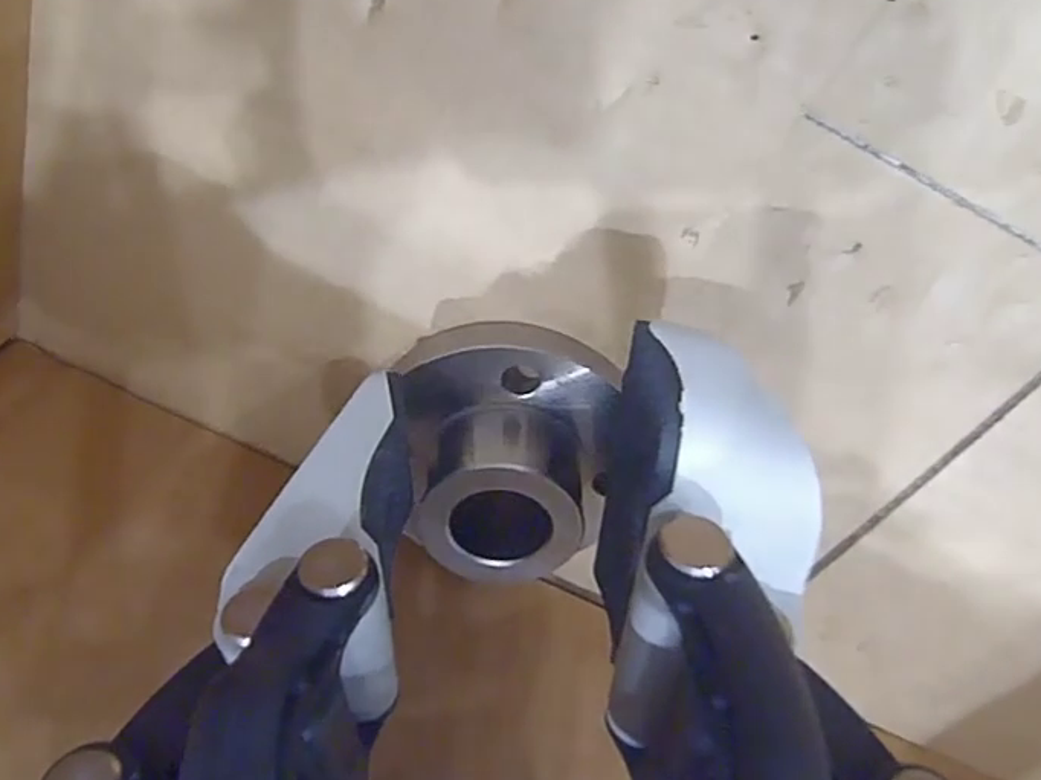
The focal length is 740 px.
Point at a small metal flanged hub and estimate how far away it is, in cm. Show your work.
Position in the image: (504, 408)
Endpoints: (507, 322), (507, 580)
Apparent size = 580 - 322 = 258 px
True size ≈ 4.6 cm
Depth = focal length * true size / apparent size = 740 * 4.6 / 258 = 13.2 cm
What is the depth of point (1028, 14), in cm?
9.2
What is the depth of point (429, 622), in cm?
15.0
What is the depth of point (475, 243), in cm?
12.3
